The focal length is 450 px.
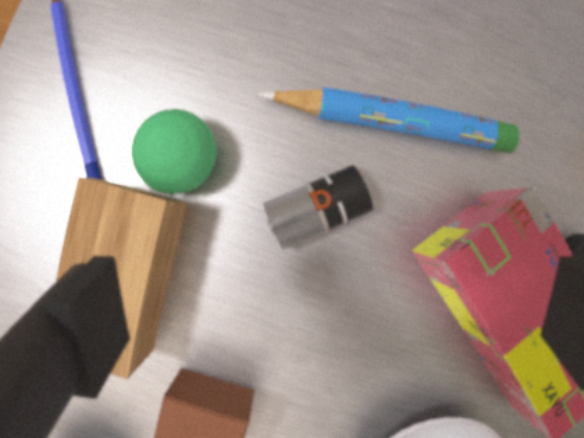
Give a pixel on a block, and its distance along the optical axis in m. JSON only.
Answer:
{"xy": [135, 249], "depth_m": 0.194}

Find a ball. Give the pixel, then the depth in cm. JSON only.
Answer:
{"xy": [173, 150], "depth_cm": 19.7}

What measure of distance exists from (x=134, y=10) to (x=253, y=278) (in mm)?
171

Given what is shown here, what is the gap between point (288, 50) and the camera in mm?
239

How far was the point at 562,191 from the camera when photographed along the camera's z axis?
9.60 inches

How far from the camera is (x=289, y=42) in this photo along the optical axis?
0.24m

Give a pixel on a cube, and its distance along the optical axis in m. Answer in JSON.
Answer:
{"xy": [200, 424], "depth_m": 0.199}

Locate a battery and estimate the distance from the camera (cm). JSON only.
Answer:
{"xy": [319, 206], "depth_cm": 21.5}

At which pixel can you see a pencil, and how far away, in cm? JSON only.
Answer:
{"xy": [73, 89], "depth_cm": 22.9}

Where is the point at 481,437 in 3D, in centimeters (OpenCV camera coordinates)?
(11.1, 12.8, 22.8)

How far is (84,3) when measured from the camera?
0.774 ft

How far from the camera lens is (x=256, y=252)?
241 mm

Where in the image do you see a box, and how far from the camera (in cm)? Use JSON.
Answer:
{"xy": [509, 301], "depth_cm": 18.9}

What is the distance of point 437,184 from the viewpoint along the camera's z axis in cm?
24.2

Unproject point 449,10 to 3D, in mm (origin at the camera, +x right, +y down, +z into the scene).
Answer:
(94, -125, 240)

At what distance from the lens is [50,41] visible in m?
0.24

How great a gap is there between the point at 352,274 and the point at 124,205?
0.12 meters

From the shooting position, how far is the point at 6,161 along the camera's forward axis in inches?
9.34

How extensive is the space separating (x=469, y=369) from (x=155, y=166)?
20.8 cm

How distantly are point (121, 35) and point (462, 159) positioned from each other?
209 millimetres
